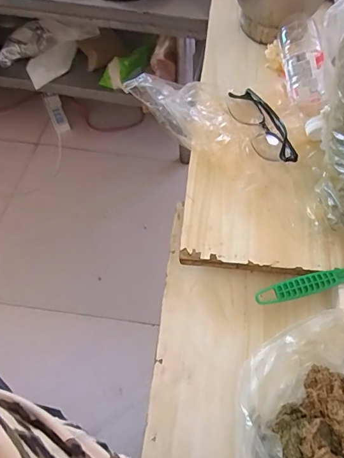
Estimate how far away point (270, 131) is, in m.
0.481
